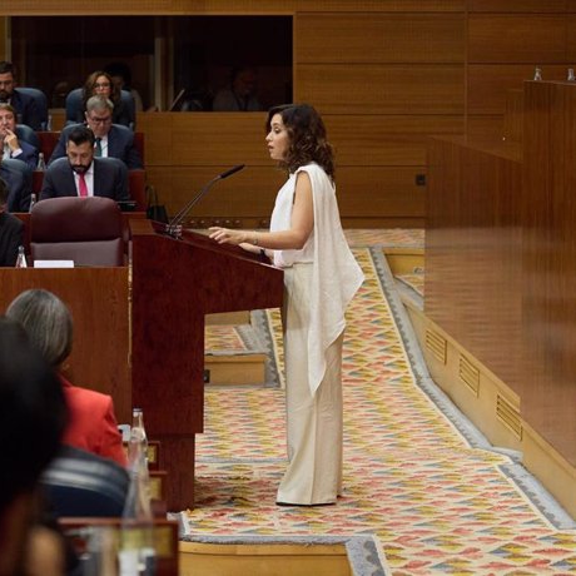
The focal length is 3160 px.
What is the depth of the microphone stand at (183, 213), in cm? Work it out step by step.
Edges: (236, 165), (169, 235)
Physical size ≈ 33.9 cm
Apparent size = √((236 − 169)² + (235 − 165)²) = 97 px
Depth = focal length × physical size / apparent size = 3160 × 33.9 / 97 = 1104.4 cm
